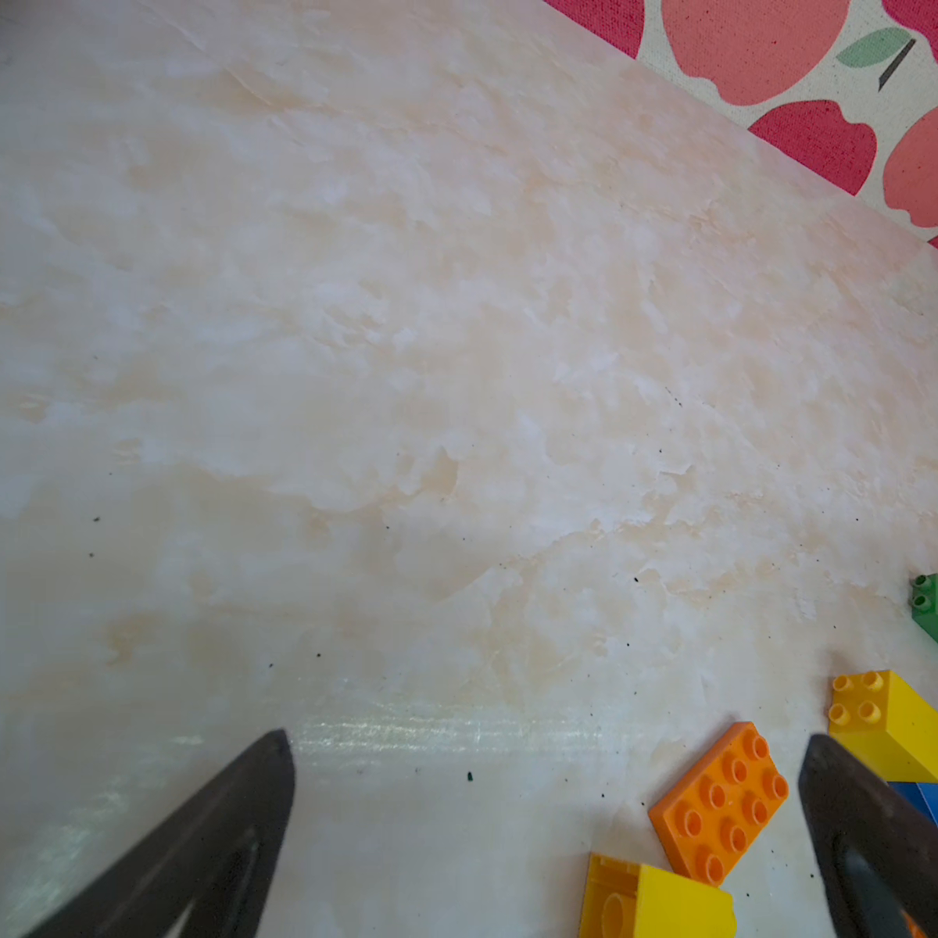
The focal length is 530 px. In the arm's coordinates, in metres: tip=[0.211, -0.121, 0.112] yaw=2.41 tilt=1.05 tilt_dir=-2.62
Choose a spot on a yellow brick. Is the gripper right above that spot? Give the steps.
Yellow brick: at (886, 724)
Where the gripper would land: (398, 760)
Gap right in the image ≈ 0.218 m
Gap up in the image ≈ 0.013 m
Image right, in the arm's axes = (cos(yaw), sin(yaw)) = (cos(2.41), sin(2.41)) = (-0.744, 0.668)
Image up, in the arm's axes = (-sin(yaw), cos(yaw)) = (-0.668, -0.744)
Move = gap right * image right + gap up * image up = 0.218 * (-0.744, 0.668) + 0.013 * (-0.668, -0.744) = (-0.171, 0.136) m
Goal = tip + move = (0.211, -0.121) + (-0.171, 0.136) = (0.040, 0.015) m
Distance to move = sqrt((-0.171)^2 + 0.136^2) = 0.218 m
Lined up (within 0.02 m)? 0.218 >= 0.02, so no
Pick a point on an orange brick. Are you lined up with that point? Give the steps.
Orange brick: at (714, 812)
Where the gripper would land: (398, 760)
Gap right in the image ≈ 0.126 m
Gap up in the image ≈ -0.017 m
Image right, in the arm's axes = (cos(yaw), sin(yaw)) = (cos(2.41), sin(2.41)) = (-0.744, 0.668)
Image up, in the arm's axes = (-sin(yaw), cos(yaw)) = (-0.668, -0.744)
Move = gap right * image right + gap up * image up = 0.126 * (-0.744, 0.668) + (-0.017) * (-0.668, -0.744) = (-0.082, 0.097) m
Goal = tip + move = (0.211, -0.121) + (-0.082, 0.097) = (0.129, -0.024) m
Distance to move = sqrt((-0.082)^2 + 0.097^2) = 0.127 m
Lined up (within 0.02 m)? 0.127 >= 0.02, so no
